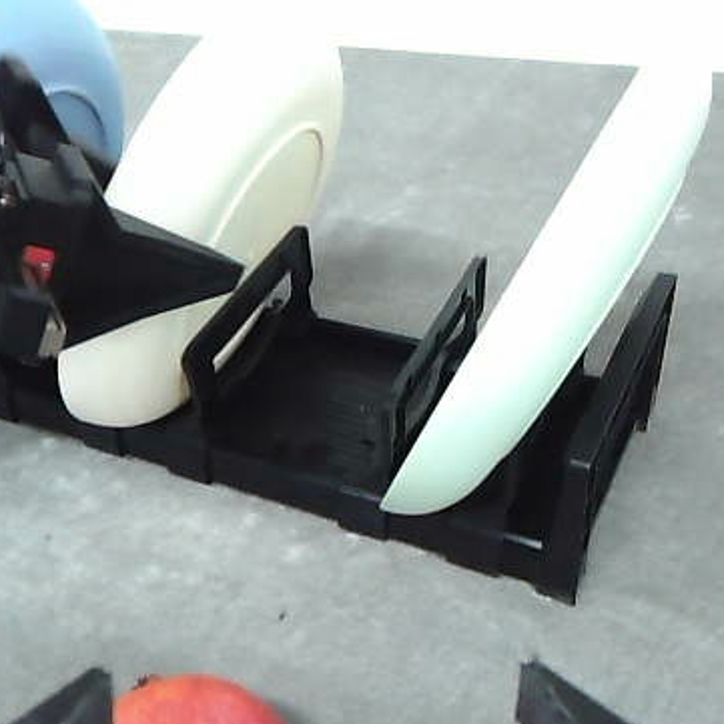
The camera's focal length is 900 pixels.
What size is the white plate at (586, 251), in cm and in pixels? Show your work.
Actual size: about 15.8 cm
Opposite edges: (428, 512), (697, 70)
Apparent size = sqrt((697 - 428)^2 + (512 - 70)^2) = 517 px
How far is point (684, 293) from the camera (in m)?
0.479
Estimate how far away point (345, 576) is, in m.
0.384
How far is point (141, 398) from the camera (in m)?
0.377
